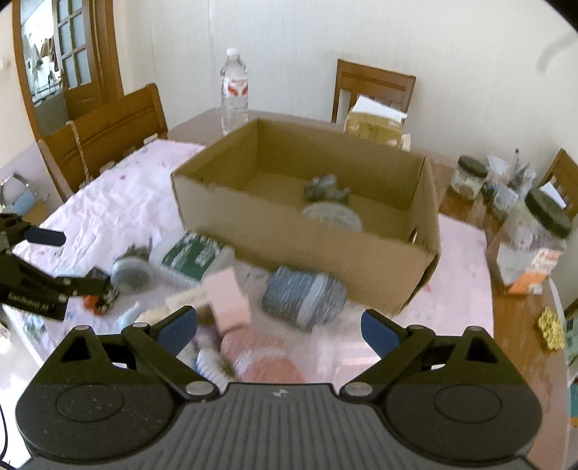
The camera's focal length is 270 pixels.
Q1. Does point (x=384, y=181) appear deeper in the image than point (x=124, y=418)?
A1. Yes

Q2. From the camera, how far is point (x=410, y=249)? Roughly is fine. Use a full sentence.
A2. The scene depth at point (x=410, y=249) is 21 cm.

Q3. For my depth test, please say which of point (x=171, y=103) and point (x=324, y=106) is the farther object. Use a full sentence.
A3. Looking at point (x=171, y=103) and point (x=324, y=106), the one further back is point (x=171, y=103).

Q4. In this image, which is closer: point (x=129, y=451) or point (x=285, y=157)? Use a full sentence.
A4. Weighing point (x=129, y=451) against point (x=285, y=157) for camera distance, the nearer is point (x=129, y=451).

Q5. what is distance between point (x=285, y=157) and point (x=129, y=451)
Roughly is fine. Use a full sentence.
A5. Point (x=285, y=157) and point (x=129, y=451) are 45 cm apart.

Q6. Please estimate how far point (x=384, y=181) lies from point (x=124, y=418). Roughly is fine. Use a full sentence.
A6. A string stretched from point (x=384, y=181) to point (x=124, y=418) would measure 43 cm.

